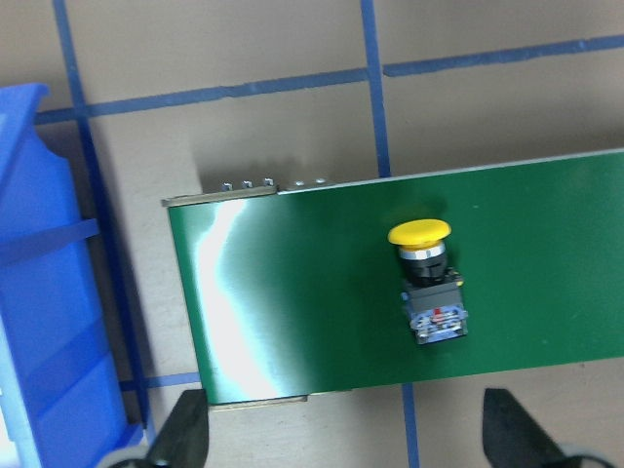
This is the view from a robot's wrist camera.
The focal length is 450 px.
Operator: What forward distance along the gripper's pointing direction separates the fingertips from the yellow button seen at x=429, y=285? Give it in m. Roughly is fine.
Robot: ~0.15 m.
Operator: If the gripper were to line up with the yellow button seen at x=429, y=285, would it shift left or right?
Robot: Right.
